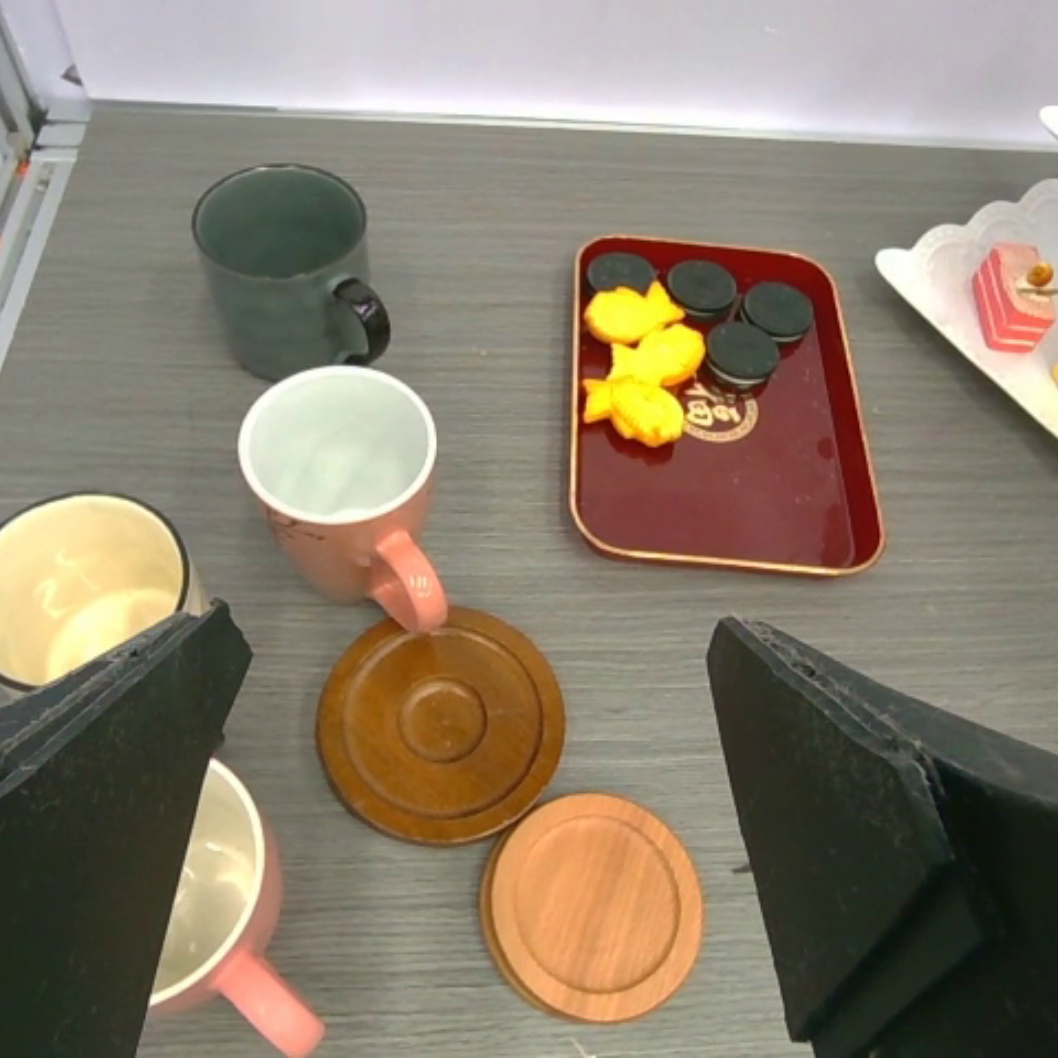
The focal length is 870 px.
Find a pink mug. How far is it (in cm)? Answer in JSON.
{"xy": [336, 439], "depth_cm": 40.6}
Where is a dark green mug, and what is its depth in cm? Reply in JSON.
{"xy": [281, 230], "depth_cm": 49.0}
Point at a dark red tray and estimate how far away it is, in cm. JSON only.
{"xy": [765, 486], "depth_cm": 48.4}
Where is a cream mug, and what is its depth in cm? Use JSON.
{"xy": [80, 571], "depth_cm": 38.0}
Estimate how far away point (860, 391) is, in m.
0.529
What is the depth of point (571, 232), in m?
0.586
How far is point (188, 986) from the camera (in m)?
0.255
